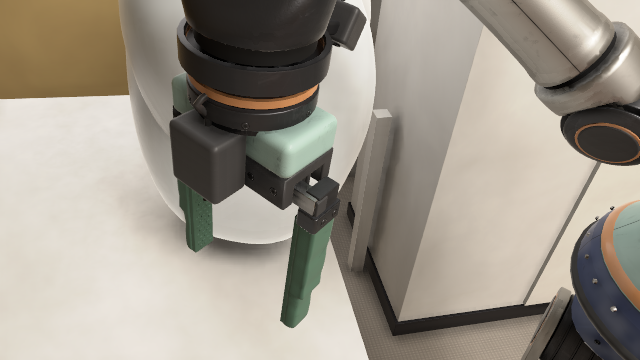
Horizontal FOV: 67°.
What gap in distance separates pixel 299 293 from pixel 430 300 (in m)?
1.410

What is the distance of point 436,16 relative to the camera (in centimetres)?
120.7

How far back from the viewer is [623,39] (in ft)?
1.456

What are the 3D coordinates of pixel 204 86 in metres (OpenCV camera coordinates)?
(-0.050, -0.041, 0.209)

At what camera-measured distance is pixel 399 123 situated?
149.6 cm

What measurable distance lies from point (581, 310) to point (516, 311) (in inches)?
42.69

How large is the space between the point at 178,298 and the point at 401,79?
37.08 inches

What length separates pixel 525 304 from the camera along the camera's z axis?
1715mm

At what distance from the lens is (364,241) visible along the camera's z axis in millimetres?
1793

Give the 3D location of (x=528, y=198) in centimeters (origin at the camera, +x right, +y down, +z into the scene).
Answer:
(59.9, 5.3, 138.2)

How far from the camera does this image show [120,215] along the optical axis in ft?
3.235

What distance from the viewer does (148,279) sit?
86.3 cm

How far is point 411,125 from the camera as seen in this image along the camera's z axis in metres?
1.407

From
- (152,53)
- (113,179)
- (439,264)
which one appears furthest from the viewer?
(439,264)

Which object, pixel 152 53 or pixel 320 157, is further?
pixel 152 53

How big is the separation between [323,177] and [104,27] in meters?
1.773

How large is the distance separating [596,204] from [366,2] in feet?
3.318

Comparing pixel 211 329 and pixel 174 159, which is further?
pixel 211 329

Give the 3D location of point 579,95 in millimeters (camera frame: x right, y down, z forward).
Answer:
(245, -80, 454)

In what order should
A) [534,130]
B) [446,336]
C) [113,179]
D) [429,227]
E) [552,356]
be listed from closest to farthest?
[552,356]
[113,179]
[534,130]
[429,227]
[446,336]

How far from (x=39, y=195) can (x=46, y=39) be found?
3.209 feet

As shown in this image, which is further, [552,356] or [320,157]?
[552,356]

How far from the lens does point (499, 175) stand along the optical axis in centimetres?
129.8
